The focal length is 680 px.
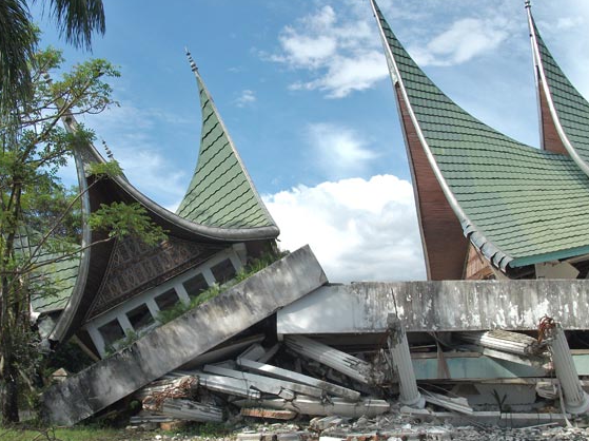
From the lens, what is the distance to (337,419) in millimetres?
8831

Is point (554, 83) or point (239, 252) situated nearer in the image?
point (239, 252)

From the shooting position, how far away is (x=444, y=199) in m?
15.3

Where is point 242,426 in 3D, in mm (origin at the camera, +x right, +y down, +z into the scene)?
(-680, 2709, 9008)

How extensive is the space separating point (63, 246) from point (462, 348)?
5.97 metres

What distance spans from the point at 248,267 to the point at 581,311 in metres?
5.05

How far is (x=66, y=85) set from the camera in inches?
379

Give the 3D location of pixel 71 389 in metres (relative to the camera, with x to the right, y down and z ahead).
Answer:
(-3.03, 2.29, 9.26)

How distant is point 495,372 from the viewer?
9.77 meters

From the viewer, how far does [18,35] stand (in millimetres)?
6599

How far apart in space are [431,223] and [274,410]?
318 inches

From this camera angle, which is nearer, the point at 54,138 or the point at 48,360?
the point at 54,138

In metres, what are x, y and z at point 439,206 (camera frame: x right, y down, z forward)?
(3.30, -0.32, 15.49)

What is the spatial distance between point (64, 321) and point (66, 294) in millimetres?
2747

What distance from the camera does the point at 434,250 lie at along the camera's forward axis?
1647 centimetres

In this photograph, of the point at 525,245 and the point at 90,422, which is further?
the point at 525,245

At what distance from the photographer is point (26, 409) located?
9.90m

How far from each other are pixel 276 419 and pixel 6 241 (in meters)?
4.61

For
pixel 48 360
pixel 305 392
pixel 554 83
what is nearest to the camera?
pixel 305 392

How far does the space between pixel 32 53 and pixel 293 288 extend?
4.67 m

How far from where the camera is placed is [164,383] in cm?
917

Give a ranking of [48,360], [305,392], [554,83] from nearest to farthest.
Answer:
[305,392] < [48,360] < [554,83]

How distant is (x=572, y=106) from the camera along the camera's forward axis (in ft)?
51.4
